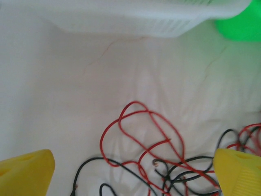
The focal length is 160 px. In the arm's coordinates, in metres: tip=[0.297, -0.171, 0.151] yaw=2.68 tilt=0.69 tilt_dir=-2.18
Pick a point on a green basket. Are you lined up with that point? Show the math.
Green basket: pixel (240, 28)
Going straight down, the gripper lands at: (121, 145)
Offset right in the image ≈ 0.166 m
Offset up in the image ≈ 0.158 m
Image right, in the arm's axes = (cos(yaw), sin(yaw)) = (cos(2.68), sin(2.68)) = (-0.895, 0.445)
Image up, in the arm's axes = (-sin(yaw), cos(yaw)) = (-0.445, -0.895)
Move = offset right × image right + offset up × image up = 0.166 × (-0.895, 0.445) + 0.158 × (-0.445, -0.895) = (-0.219, -0.068) m
Target = tip + move = (0.297, -0.171) + (-0.219, -0.068) = (0.078, -0.239) m
Distance to move = √((-0.219)² + (-0.068)²) = 0.229 m
Lined up (within 0.02 m)? 0.229 ≥ 0.02, so no
